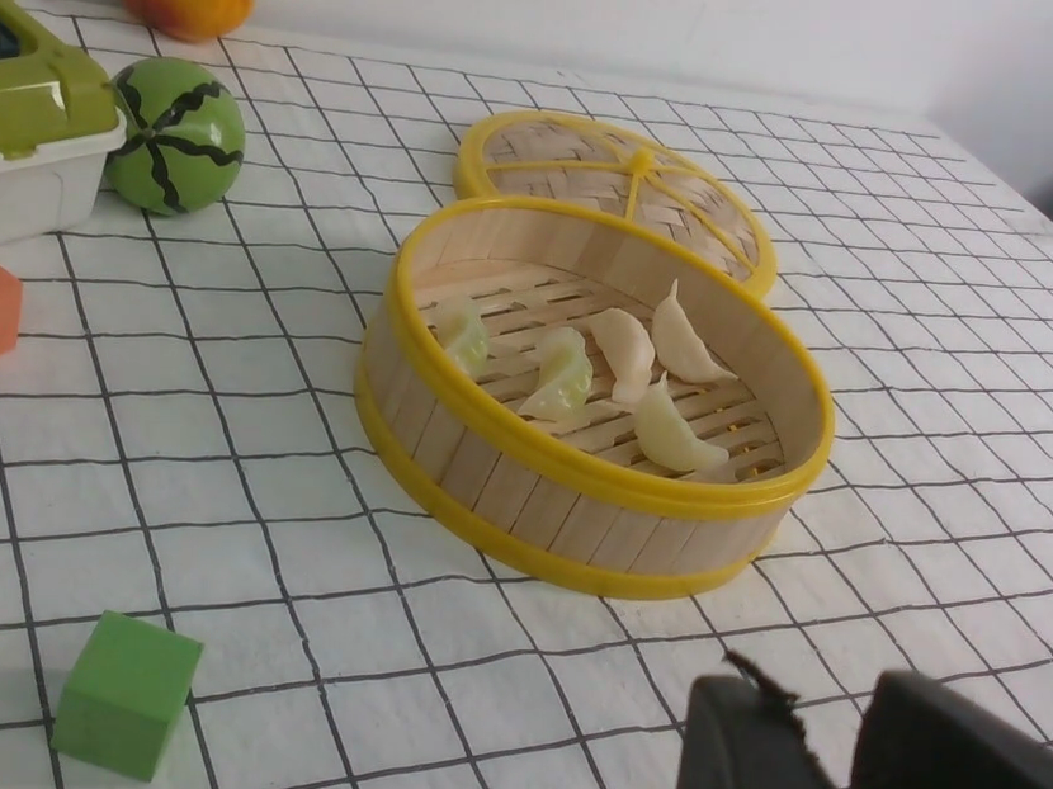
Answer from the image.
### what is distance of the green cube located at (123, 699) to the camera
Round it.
36 centimeters

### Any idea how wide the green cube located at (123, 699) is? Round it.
4 centimeters

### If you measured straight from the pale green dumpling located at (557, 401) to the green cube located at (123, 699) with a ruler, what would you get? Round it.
29 centimeters

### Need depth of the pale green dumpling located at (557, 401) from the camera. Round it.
57 centimeters

